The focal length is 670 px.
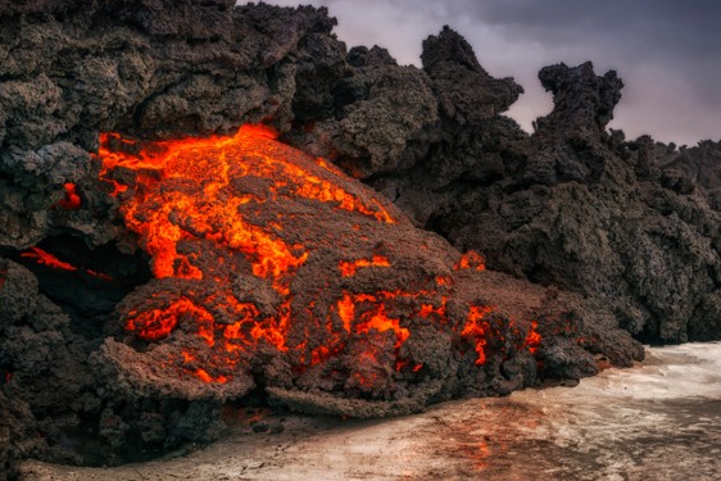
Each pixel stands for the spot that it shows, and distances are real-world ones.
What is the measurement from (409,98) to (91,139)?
15.6 feet

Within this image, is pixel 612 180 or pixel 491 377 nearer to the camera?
pixel 491 377

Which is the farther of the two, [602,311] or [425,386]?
[602,311]

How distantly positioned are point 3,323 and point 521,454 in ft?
17.3

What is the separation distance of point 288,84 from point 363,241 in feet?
8.99

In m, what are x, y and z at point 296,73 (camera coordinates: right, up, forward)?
(-0.95, 2.50, 9.96)

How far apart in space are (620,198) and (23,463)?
927 centimetres

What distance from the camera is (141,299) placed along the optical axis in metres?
7.32

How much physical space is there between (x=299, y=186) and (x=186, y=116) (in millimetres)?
1721

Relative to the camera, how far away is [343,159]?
1036cm

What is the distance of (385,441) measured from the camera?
19.6 ft

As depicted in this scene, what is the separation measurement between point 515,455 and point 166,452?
3203 millimetres

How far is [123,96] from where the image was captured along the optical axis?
24.9 ft

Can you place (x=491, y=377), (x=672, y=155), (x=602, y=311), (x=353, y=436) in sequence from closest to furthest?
(x=353, y=436)
(x=491, y=377)
(x=602, y=311)
(x=672, y=155)

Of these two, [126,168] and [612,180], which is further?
[612,180]

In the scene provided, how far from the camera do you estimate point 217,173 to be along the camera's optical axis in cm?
840

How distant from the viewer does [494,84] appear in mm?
11220

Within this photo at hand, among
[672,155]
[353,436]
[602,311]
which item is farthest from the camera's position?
[672,155]

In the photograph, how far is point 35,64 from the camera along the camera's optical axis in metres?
6.89

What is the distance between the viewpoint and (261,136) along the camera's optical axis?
982 centimetres

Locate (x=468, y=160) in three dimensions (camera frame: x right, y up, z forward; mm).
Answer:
(1850, 1360, 11410)

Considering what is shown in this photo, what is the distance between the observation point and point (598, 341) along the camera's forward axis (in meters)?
8.82

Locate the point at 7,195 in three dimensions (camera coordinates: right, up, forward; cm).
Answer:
(-370, 47, 696)
